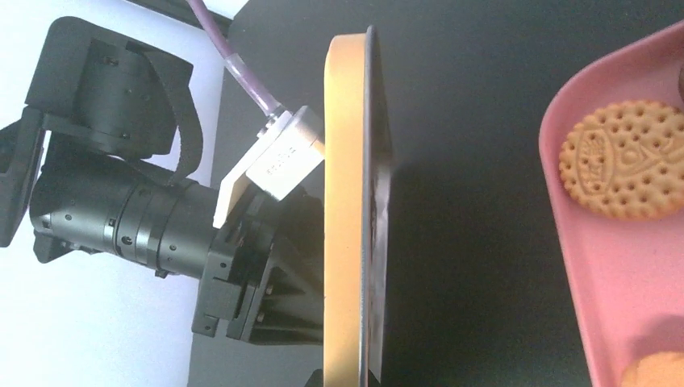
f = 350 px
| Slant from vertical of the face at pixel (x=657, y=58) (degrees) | 48 |
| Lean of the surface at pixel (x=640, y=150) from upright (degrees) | 85 |
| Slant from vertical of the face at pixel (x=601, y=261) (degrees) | 89 |
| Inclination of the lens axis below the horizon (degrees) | 37 |
